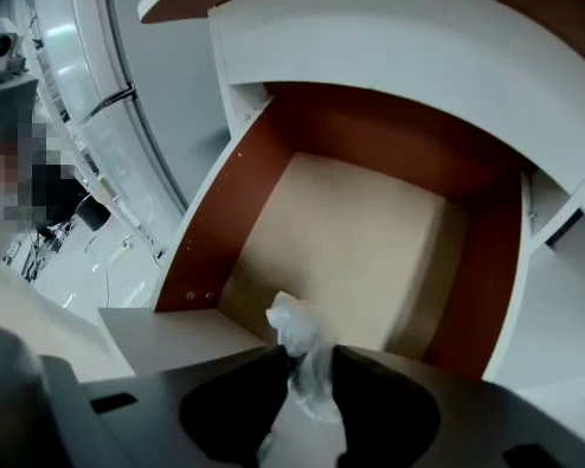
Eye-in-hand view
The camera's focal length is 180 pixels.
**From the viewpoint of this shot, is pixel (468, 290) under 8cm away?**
no

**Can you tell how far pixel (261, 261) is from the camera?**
24.1cm

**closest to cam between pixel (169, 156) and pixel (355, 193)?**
pixel (355, 193)

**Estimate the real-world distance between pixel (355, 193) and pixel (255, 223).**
14.7cm

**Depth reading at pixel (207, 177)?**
17.6cm

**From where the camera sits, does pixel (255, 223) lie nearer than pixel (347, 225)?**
no

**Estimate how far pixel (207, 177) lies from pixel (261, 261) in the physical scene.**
12.4cm

